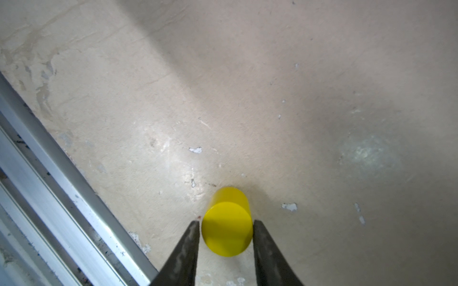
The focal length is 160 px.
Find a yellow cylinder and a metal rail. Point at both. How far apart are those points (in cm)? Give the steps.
Yellow cylinder: at (228, 210), depth ≈ 9.3 cm
Metal rail: at (62, 183), depth ≈ 13.4 cm
Difference in the image plane ≈ 13.7 cm
Depth difference = 13.4 - 9.3 = 4.1 cm
Straight-line distance = √(difference in the image plane² + depth difference²) = √(13.7² + 4.1²) = 14.3 cm
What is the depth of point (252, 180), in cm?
12.1
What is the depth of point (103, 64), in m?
0.13
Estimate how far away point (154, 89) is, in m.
0.12
